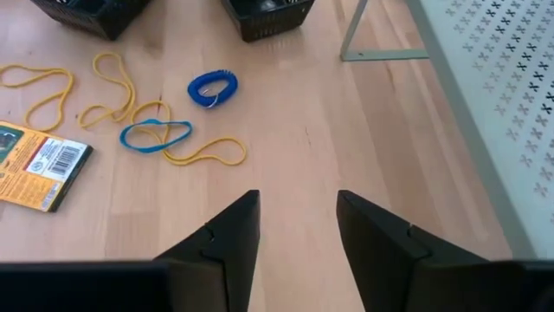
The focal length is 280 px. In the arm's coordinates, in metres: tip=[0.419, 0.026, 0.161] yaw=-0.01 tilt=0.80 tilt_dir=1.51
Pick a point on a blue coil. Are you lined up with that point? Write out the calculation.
Blue coil: pixel (212, 88)
Spot straight below the gripper: (277, 253)
Gap right in the image ~ -0.079 m
Gap up in the image ~ 0.185 m
Image right, in the arm's axes = (cos(yaw), sin(yaw)) = (cos(-0.01), sin(-0.01)) = (1.000, -0.010)
Image up, in the arm's axes = (-sin(yaw), cos(yaw)) = (0.010, 1.000)
Move = gap right * image right + gap up * image up = -0.079 * (1.000, -0.010) + 0.185 * (0.010, 1.000) = (-0.077, 0.186) m
Goal = tip + move = (0.419, 0.026) + (-0.077, 0.186) = (0.342, 0.212) m
Distance to move = sqrt((-0.077)**2 + 0.186**2) = 0.201 m
Lined up (within 0.02 m)? 0.201 >= 0.02, so no
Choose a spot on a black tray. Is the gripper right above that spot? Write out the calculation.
Black tray: pixel (269, 17)
Spot straight below the gripper: (277, 253)
Gap right in the image ~ -0.013 m
Gap up in the image ~ 0.268 m
Image right, in the arm's axes = (cos(yaw), sin(yaw)) = (cos(-0.01), sin(-0.01)) = (1.000, -0.010)
Image up, in the arm's axes = (-sin(yaw), cos(yaw)) = (0.010, 1.000)
Move = gap right * image right + gap up * image up = -0.013 * (1.000, -0.010) + 0.268 * (0.010, 1.000) = (-0.010, 0.268) m
Goal = tip + move = (0.419, 0.026) + (-0.010, 0.268) = (0.409, 0.294) m
Distance to move = sqrt((-0.010)**2 + 0.268**2) = 0.268 m
Lined up (within 0.02 m)? 0.268 >= 0.02, so no
